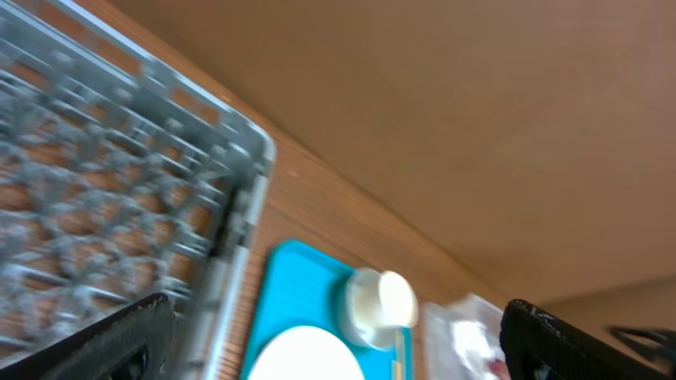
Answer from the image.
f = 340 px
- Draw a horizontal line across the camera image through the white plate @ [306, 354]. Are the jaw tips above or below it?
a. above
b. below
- a
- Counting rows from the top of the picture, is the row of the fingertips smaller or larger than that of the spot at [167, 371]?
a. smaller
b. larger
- a
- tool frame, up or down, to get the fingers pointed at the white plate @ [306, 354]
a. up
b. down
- b
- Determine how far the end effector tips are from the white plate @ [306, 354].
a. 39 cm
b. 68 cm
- a
